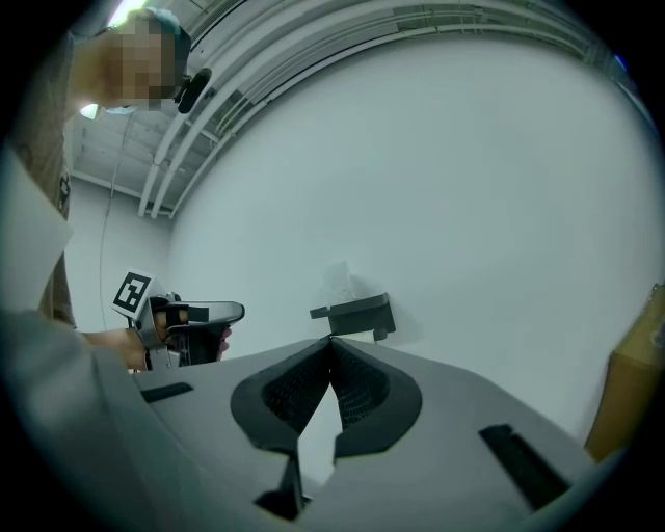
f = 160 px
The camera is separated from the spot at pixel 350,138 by 496 millimeters.
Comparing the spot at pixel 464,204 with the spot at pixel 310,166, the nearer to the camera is the spot at pixel 464,204.
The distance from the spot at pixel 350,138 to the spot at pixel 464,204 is 454 millimeters.
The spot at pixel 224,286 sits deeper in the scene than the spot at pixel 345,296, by 338 millimeters.
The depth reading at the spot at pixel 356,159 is 467 millimeters.
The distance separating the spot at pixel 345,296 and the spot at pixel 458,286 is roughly 261 millimeters.
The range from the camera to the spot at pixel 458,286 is 297 millimeters.
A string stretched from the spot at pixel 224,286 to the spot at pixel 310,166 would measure 666 millimeters.
